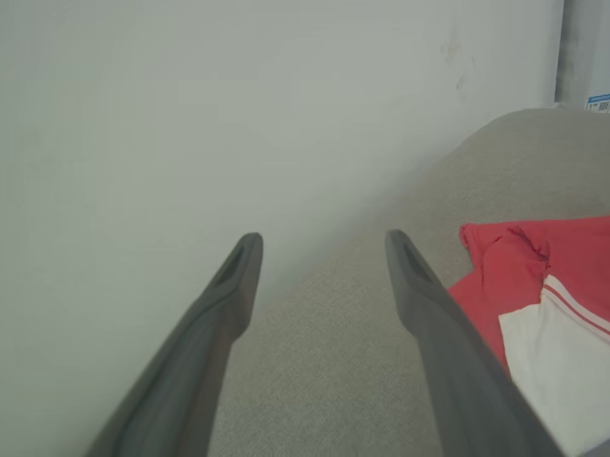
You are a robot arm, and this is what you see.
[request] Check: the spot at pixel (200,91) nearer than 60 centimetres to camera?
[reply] Yes.
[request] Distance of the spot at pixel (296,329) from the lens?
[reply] 37.5 centimetres.
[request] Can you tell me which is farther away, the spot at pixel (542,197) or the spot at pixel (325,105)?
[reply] The spot at pixel (325,105).
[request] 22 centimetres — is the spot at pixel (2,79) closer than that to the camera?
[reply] No.
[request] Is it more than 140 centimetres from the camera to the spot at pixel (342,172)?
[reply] No.
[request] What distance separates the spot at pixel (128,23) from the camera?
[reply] 36.8 centimetres.
